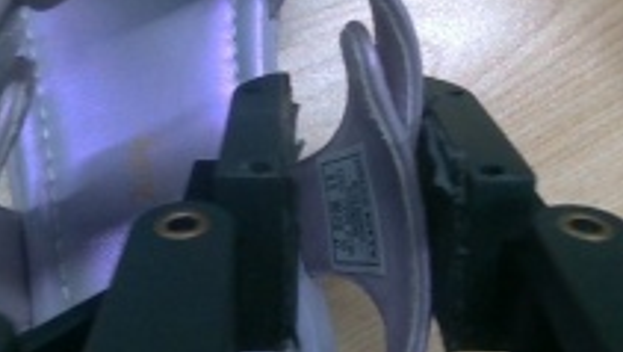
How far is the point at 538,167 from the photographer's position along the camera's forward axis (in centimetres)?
14.7

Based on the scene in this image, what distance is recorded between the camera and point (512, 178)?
78 millimetres

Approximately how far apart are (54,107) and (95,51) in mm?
13

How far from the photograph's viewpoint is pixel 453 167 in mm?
83

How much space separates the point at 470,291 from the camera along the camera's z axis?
0.081 metres

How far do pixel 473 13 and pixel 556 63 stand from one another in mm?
23

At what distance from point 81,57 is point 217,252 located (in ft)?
0.215

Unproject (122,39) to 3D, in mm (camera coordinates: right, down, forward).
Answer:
(-35, -25, 117)

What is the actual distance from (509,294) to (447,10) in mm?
91

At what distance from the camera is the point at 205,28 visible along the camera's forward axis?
121 millimetres

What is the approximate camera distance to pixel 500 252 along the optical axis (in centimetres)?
8.0

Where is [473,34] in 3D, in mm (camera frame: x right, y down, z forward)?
(39, -34, 152)

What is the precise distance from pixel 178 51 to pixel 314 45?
38 mm

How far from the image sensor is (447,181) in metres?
0.084

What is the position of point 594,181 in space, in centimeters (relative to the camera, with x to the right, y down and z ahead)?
(6.5, 0.1, 14.8)

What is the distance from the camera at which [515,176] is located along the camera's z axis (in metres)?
0.079

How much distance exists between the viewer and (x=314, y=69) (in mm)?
145

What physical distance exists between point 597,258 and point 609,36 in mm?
106
